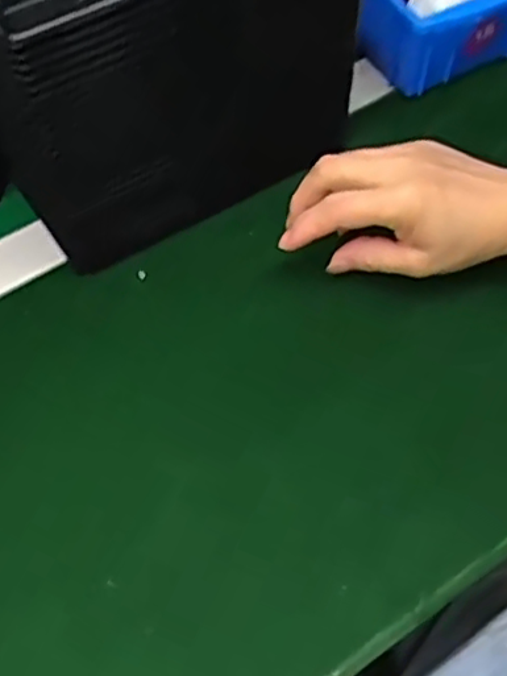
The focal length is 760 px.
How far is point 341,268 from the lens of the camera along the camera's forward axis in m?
0.466

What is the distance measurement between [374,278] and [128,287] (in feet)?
0.506

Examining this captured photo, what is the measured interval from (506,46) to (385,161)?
205 mm

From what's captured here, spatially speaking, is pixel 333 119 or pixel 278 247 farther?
pixel 333 119

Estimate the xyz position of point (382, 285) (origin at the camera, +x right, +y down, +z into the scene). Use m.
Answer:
(0.079, -0.031, 0.467)

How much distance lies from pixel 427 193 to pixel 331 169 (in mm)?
57

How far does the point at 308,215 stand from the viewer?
440 millimetres

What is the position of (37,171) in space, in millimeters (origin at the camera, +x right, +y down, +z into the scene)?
(-178, -135, 647)

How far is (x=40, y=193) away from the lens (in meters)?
0.661

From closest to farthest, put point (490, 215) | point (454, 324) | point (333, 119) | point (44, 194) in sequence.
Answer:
point (490, 215), point (454, 324), point (333, 119), point (44, 194)

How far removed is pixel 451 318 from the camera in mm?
471

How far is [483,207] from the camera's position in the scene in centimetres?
42.7

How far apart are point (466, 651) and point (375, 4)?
485mm

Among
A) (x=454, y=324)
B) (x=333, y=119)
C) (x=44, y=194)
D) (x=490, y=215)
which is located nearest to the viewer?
(x=490, y=215)

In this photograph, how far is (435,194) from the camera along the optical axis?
0.428 metres

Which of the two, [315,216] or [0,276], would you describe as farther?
[0,276]

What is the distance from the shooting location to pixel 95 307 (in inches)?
19.12

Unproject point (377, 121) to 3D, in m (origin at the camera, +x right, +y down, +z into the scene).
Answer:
(0.090, -0.156, 0.571)

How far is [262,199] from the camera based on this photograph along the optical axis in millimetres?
506

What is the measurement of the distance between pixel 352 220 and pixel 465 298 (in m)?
0.090

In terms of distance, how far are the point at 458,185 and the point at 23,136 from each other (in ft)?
1.180

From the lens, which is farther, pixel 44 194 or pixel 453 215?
pixel 44 194

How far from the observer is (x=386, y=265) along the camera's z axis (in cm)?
45.7
